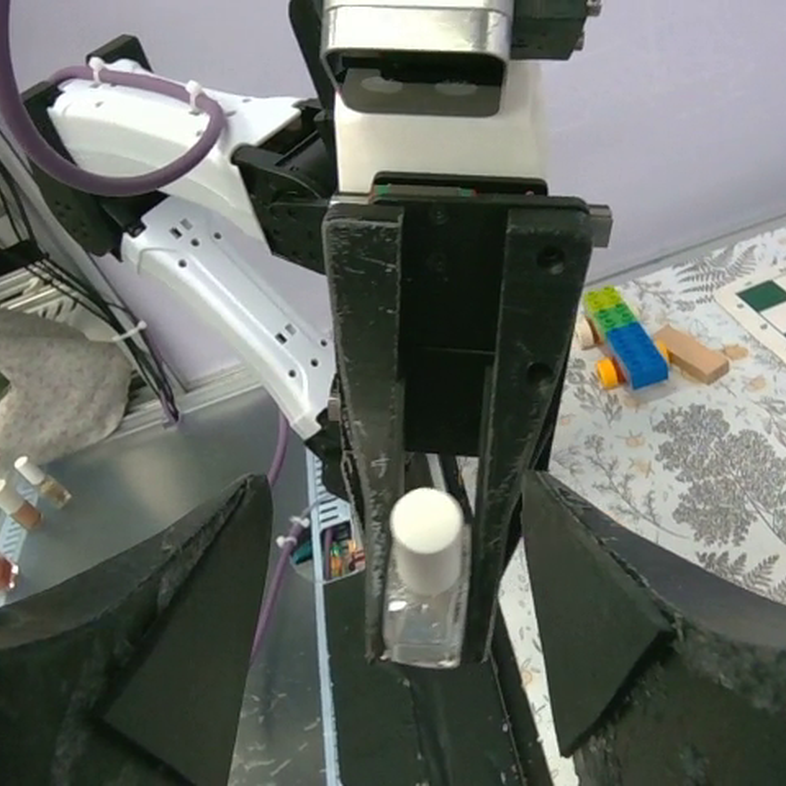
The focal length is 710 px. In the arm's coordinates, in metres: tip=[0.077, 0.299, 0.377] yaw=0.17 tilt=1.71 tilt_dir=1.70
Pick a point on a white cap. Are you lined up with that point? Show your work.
White cap: pixel (428, 514)
Where the gripper would land if lowered straight down: (410, 519)
Error right in the image ≈ 0.004 m
Error up in the image ≈ 0.000 m
Image right, in the arm's axes = (cos(yaw), sin(yaw)) = (cos(0.17), sin(0.17)) = (0.986, 0.169)
Image up, in the arm's axes = (-sin(yaw), cos(yaw)) = (-0.169, 0.986)
Move = error right × image right + error up × image up = 0.004 × (0.986, 0.169) + 0.000 × (-0.169, 0.986) = (0.004, 0.001) m
New position = tip + move = (0.077, 0.299) + (0.004, 0.001) = (0.081, 0.300) m
Distance to move = √(0.004² + 0.001²) = 0.004 m
Lined up (within 0.02 m)? 0.004 < 0.02, so yes
